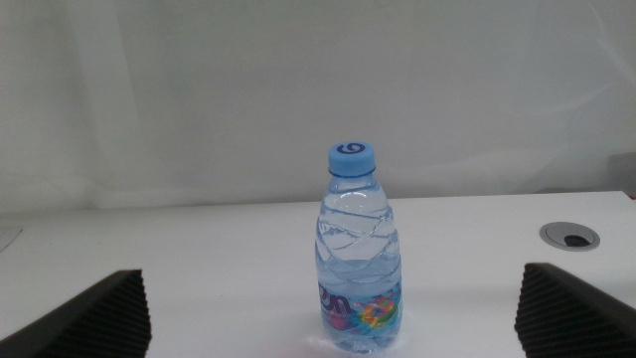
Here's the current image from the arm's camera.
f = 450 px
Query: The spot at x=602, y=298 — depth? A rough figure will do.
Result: roughly 93 mm
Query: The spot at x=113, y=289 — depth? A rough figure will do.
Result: roughly 103 mm
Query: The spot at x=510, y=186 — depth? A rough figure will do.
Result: roughly 604 mm
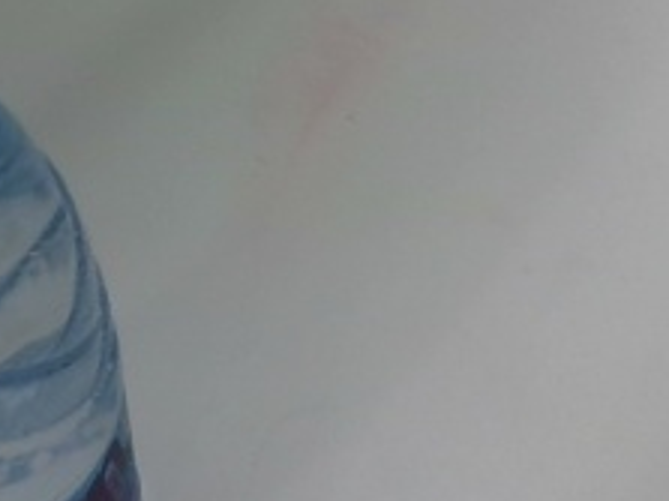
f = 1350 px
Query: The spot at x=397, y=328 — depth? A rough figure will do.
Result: roughly 345 mm
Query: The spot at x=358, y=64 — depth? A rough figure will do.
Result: roughly 406 mm
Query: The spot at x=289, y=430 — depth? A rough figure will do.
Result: roughly 327 mm
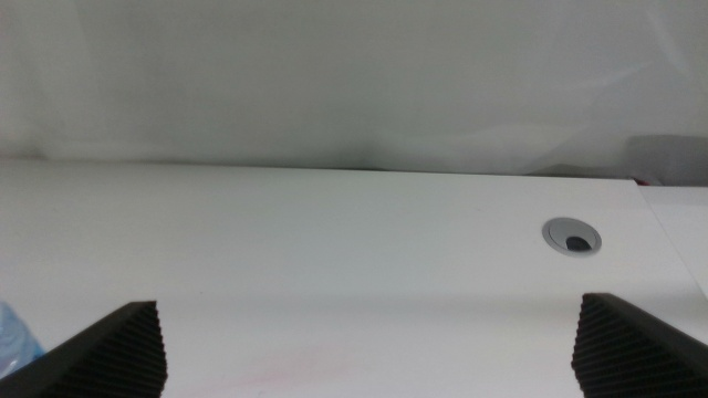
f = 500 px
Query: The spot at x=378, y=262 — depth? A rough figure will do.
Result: roughly 479 mm
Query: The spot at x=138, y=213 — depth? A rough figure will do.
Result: roughly 531 mm
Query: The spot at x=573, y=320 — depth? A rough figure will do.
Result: roughly 429 mm
